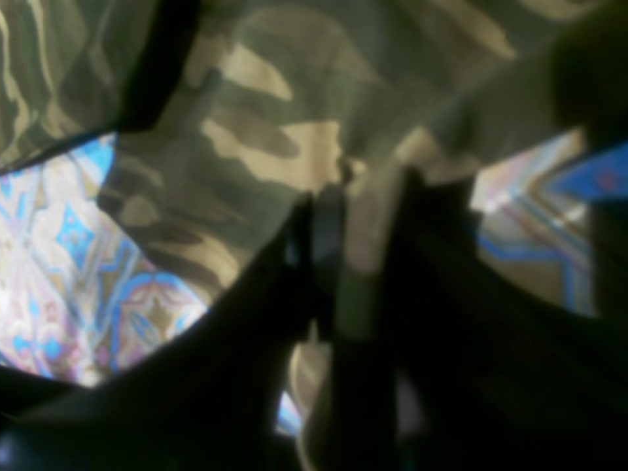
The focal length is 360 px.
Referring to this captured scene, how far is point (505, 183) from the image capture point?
3.08 inches

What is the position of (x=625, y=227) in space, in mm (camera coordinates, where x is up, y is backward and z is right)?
(2, -70, 65)

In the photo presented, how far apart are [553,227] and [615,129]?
2.3 cm

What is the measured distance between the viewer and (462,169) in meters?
0.08

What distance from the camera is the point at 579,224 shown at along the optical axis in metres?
0.07

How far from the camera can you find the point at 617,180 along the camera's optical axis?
0.07 m

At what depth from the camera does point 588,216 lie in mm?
72

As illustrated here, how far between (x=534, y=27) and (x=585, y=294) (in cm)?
5.8

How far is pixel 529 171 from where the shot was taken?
76 millimetres

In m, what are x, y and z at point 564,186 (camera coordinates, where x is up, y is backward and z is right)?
(0.011, -0.073, 0.054)

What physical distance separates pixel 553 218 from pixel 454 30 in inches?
1.86

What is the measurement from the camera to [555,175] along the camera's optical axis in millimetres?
74

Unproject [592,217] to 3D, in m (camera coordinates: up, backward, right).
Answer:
(0.004, -0.072, 0.059)

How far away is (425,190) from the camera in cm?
8.6

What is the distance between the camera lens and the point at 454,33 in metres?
0.08

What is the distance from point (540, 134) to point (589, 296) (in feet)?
0.12
